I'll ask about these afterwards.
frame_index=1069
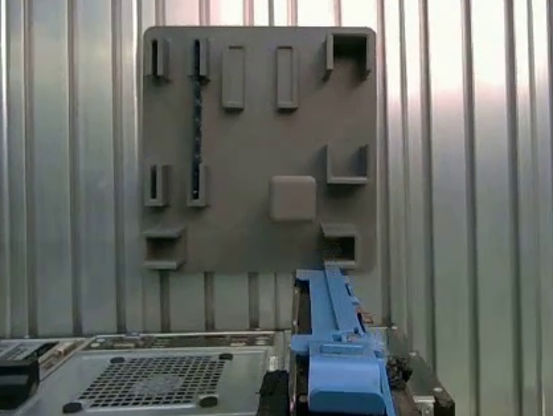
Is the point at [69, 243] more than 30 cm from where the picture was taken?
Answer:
Yes
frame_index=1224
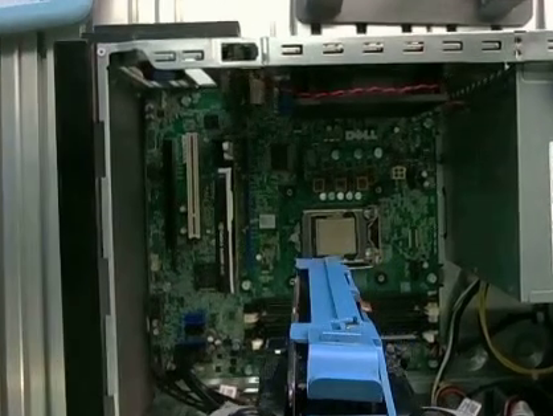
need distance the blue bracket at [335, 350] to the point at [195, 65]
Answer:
~19.4 cm
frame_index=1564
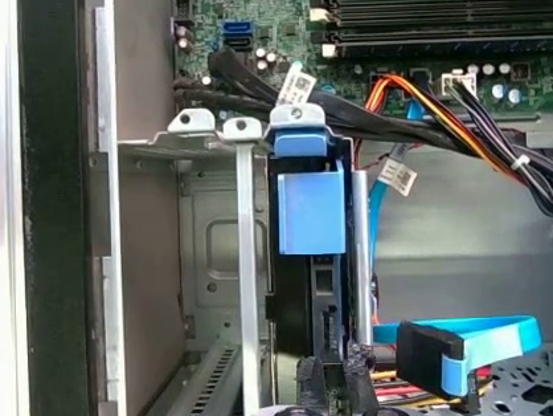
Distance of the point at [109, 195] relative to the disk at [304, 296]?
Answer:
Around 7.0 cm, point to point.
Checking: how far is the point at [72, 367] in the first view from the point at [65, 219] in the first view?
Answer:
Best guess: 14.0 cm.
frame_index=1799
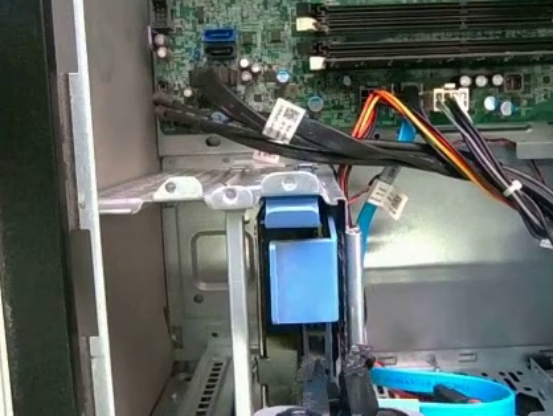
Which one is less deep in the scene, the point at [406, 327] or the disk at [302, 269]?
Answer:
The disk at [302, 269] is closest.
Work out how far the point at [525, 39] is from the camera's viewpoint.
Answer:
Roughly 27.4 cm from the viewpoint.
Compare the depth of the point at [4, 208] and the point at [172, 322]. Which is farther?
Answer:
the point at [172, 322]
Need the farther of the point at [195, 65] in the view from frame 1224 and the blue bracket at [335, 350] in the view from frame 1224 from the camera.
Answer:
I think the point at [195, 65] in the view from frame 1224.
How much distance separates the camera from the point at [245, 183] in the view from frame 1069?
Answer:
46.3 cm.
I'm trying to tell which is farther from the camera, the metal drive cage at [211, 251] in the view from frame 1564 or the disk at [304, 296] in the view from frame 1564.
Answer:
That's the metal drive cage.
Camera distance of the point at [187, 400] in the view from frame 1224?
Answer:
39.7 cm from the camera.
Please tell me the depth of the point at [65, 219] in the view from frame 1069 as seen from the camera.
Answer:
47.7 cm, roughly.
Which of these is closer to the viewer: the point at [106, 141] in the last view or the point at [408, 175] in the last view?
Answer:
I'd say the point at [106, 141] in the last view.
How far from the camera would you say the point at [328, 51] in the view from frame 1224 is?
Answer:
The camera is 27.7 cm from the point at [328, 51] in the view from frame 1224.
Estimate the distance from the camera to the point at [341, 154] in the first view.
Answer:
45.7 cm or so.
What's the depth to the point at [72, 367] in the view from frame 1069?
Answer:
Around 39.4 cm.
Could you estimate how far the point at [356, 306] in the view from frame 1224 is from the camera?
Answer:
Estimated at 18.4 cm.
